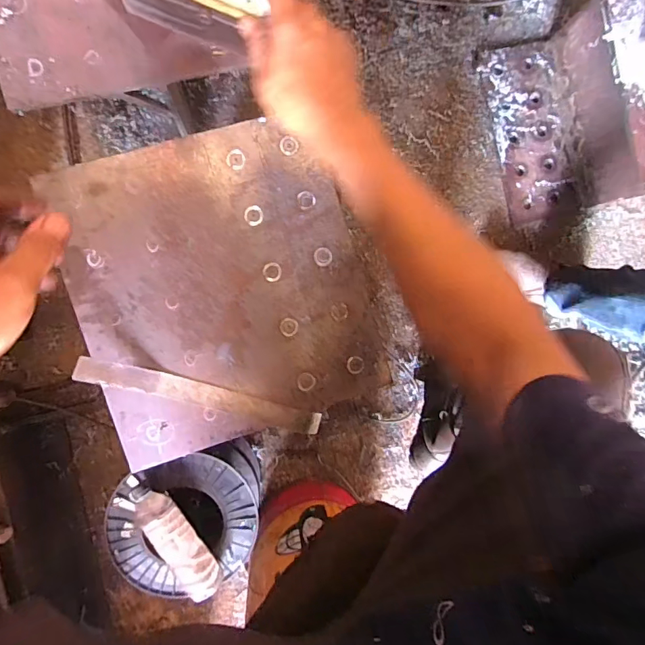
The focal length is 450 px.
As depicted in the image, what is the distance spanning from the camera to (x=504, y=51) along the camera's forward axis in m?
1.088

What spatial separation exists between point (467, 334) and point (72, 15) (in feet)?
2.095

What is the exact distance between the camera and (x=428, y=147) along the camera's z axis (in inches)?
41.38

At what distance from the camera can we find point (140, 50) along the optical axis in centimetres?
59.6

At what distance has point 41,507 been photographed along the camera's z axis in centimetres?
97.8

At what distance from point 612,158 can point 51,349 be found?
134.6cm

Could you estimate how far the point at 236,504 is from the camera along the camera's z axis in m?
0.837

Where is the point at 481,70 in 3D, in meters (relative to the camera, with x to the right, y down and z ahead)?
(0.381, -0.604, 1.070)

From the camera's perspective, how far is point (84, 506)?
1.002m

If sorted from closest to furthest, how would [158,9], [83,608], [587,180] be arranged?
1. [158,9]
2. [83,608]
3. [587,180]

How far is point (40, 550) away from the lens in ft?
3.172

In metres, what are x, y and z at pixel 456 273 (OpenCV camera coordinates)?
(0.104, -0.038, 0.346)

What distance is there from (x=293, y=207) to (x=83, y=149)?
637mm

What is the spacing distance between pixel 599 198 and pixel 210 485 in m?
1.120

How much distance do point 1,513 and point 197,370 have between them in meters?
0.450

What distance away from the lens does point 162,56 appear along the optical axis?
2.002ft

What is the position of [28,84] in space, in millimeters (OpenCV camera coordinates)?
(-379, -306, 584)

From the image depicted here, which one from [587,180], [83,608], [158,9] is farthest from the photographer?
[587,180]

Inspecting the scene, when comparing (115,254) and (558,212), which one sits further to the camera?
(558,212)

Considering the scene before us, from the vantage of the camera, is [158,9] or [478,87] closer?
[158,9]

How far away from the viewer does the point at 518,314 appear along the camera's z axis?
32.8 centimetres

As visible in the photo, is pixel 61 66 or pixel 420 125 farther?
pixel 420 125

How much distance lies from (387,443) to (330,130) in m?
0.867
